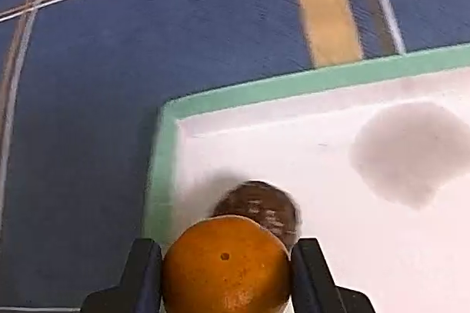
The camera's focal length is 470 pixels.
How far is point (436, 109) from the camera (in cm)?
21.0
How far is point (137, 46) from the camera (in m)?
0.283
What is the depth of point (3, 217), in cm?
25.4
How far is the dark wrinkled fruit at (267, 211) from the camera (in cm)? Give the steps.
Physical span ≈ 3.1 cm
Endpoints: (226, 193), (298, 225)
Span in the image = sqrt((298 - 226)^2 + (225 - 193)^2) = 79 px
Distance from the camera = focal length * physical span / span in the image = 470 * 3.1 / 79 = 18.4 cm
